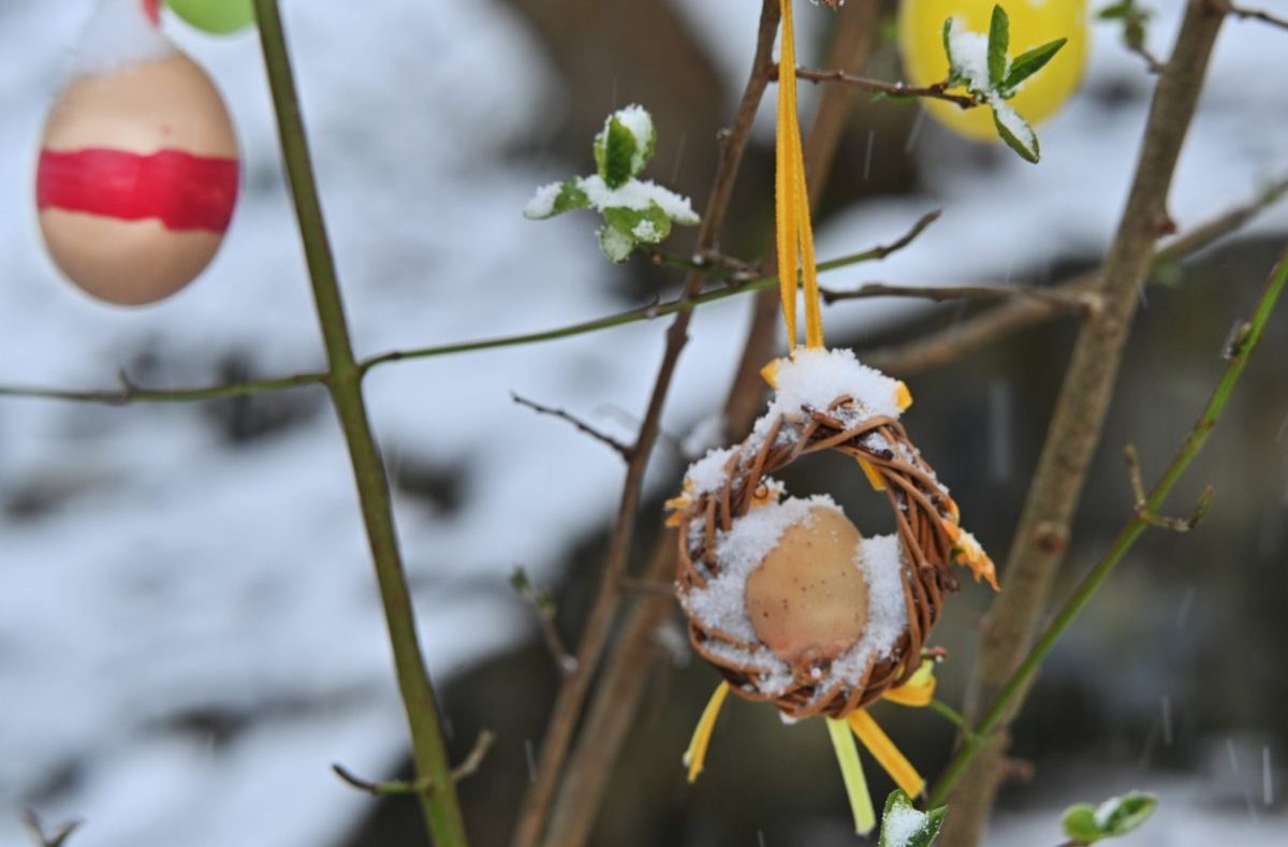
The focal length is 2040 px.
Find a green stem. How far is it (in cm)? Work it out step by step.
Location: (648, 311)
Opposite edges: (366, 369), (938, 215)
Apparent size = √((938 − 366)² + (369 − 215)²) = 592 px
True size ≈ 12.7 cm
Depth = focal length × true size ÷ apparent size = 2040 × 12.7 ÷ 592 = 43.8 cm
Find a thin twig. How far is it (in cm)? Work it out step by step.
Location: (971, 292)
Opposite edges: (819, 290), (1097, 300)
Apparent size = √((1097 − 819)² + (300 − 290)²) = 278 px
True size ≈ 6.9 cm
Depth = focal length × true size ÷ apparent size = 2040 × 6.9 ÷ 278 = 50.6 cm
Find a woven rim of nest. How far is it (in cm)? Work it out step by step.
Location: (913, 541)
Opposite edges: (805, 716), (851, 399)
Apparent size = √((851 − 805)² + (716 − 399)²) = 320 px
True size ≈ 6.0 cm
Depth = focal length × true size ÷ apparent size = 2040 × 6.0 ÷ 320 = 38.2 cm
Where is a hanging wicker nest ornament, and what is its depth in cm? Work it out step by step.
Location: (810, 554)
Opposite edges: (798, 716), (842, 350)
Apparent size = √((842 − 798)² + (716 − 350)²) = 369 px
True size ≈ 7.0 cm
Depth = focal length × true size ÷ apparent size = 2040 × 7.0 ÷ 369 = 38.7 cm
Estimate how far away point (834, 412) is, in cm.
37.4
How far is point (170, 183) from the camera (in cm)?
52.5
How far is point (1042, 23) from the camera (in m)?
0.60
